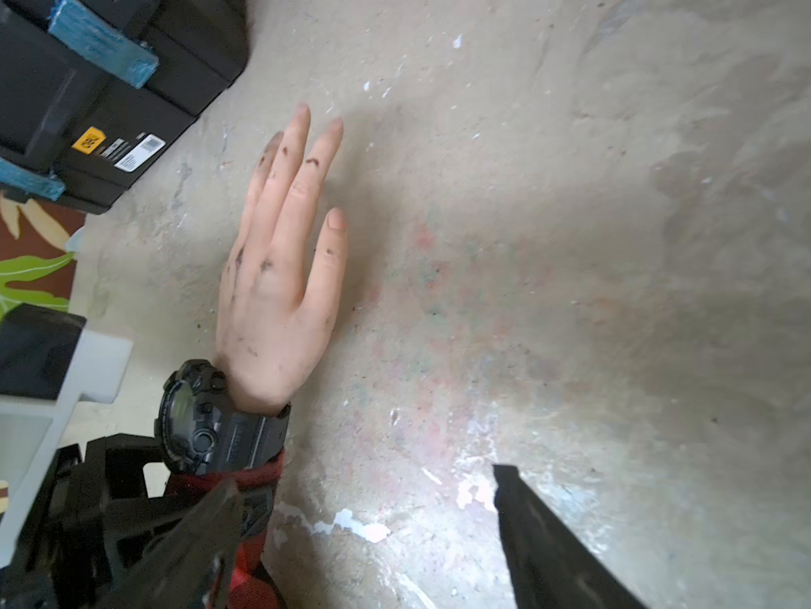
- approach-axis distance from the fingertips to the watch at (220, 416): 2.7 inches
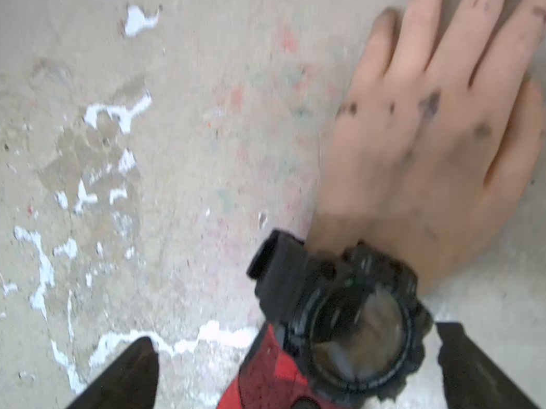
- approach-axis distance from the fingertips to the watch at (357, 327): 1.1 inches
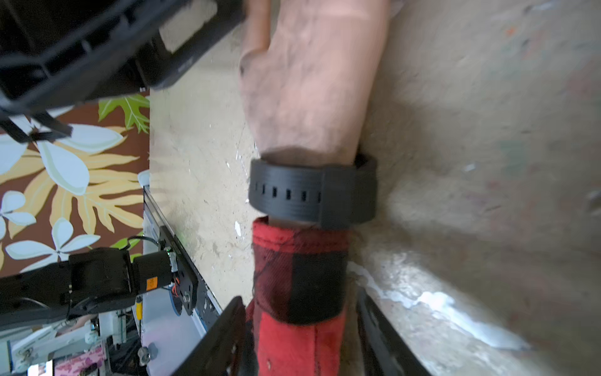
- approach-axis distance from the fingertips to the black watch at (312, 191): 0.6 inches
